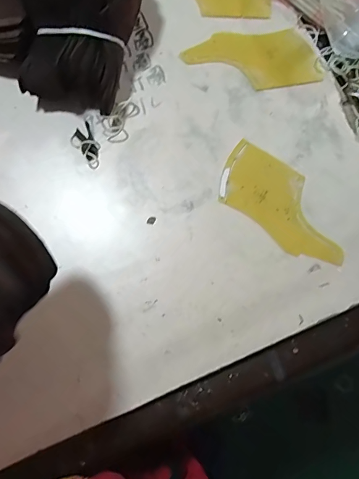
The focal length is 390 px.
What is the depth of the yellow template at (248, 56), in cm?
43.4
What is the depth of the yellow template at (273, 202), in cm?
38.8
